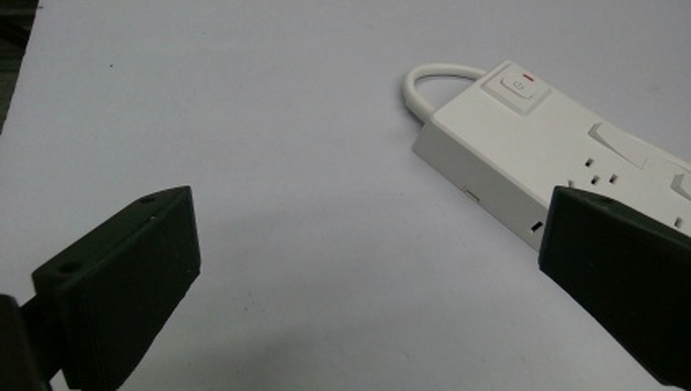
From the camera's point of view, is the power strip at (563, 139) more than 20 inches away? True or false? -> False.
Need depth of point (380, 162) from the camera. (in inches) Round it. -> Approximately 7 inches.
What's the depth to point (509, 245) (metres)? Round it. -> Somewhere near 0.17 metres.
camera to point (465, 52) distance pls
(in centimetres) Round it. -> Close to 25 centimetres.
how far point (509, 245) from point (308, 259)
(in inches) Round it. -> Best guess: 4 inches.
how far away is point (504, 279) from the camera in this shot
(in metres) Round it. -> Depth: 0.16 metres.
